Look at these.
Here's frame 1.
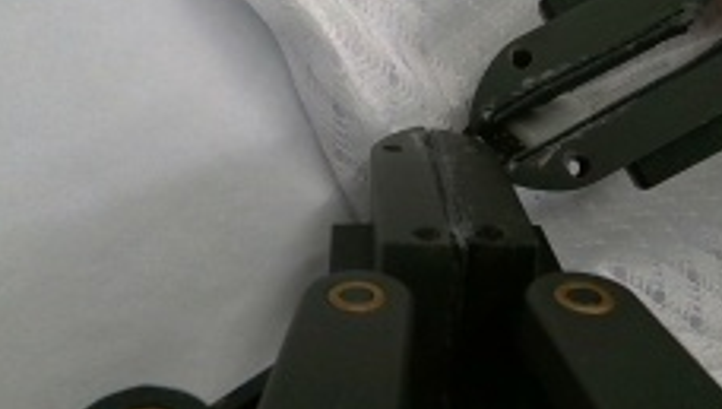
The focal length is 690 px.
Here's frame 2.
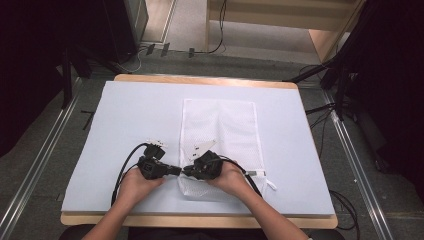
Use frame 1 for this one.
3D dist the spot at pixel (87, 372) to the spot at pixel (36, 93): 0.037 metres
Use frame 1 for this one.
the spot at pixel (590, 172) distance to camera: 0.102 metres
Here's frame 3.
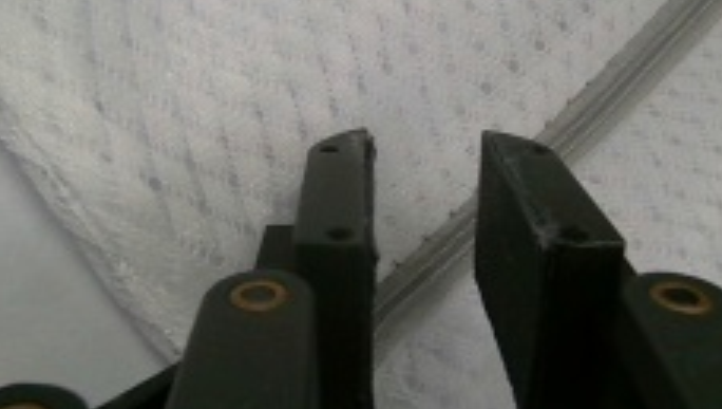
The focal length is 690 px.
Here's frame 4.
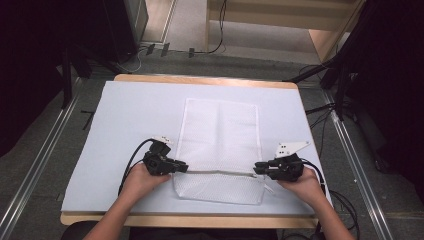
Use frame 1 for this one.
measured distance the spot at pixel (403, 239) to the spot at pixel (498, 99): 0.044 metres
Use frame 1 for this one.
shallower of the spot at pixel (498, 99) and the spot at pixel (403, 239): the spot at pixel (403, 239)
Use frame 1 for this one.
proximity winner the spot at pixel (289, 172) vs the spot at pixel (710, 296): the spot at pixel (289, 172)
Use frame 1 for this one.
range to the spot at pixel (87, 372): 0.087 metres
